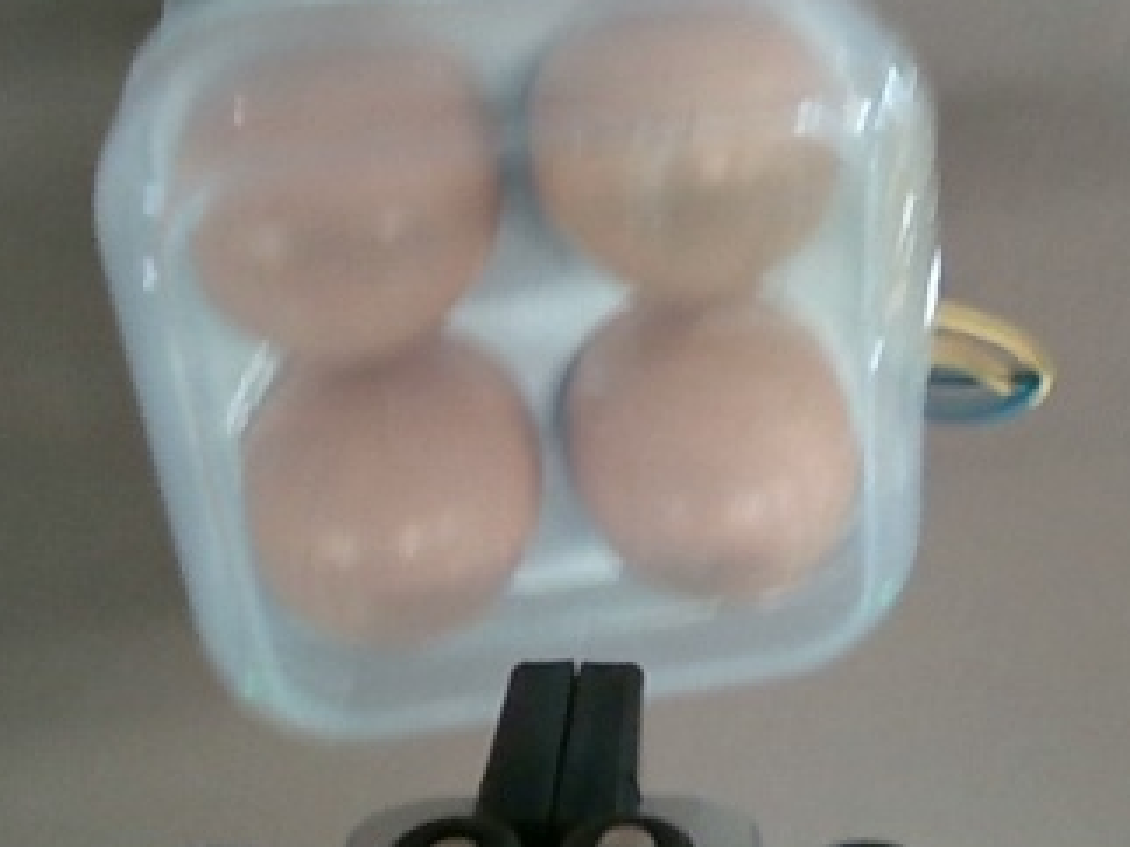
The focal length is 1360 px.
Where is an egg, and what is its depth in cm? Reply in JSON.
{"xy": [708, 432], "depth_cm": 18.5}
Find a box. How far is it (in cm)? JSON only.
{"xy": [152, 292], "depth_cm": 18.3}
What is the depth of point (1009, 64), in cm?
22.9
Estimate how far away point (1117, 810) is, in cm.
29.4
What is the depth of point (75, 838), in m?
0.25
